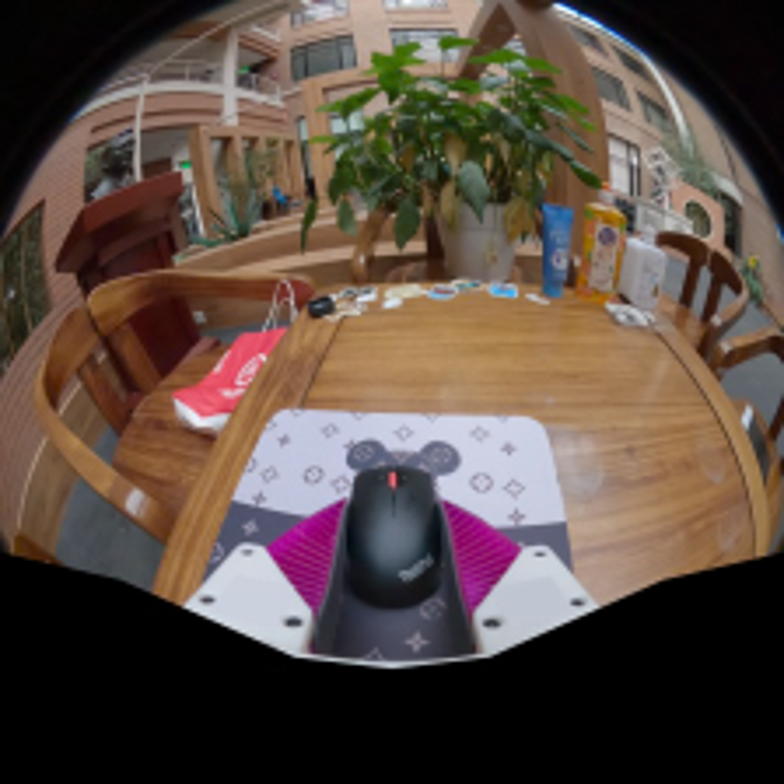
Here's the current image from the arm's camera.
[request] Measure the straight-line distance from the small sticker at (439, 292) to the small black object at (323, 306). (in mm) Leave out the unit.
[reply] 190
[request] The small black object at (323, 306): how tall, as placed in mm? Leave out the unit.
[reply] 17
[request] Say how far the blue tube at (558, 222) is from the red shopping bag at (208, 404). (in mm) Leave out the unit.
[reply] 685
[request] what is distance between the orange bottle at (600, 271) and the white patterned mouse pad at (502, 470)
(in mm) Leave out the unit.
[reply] 416
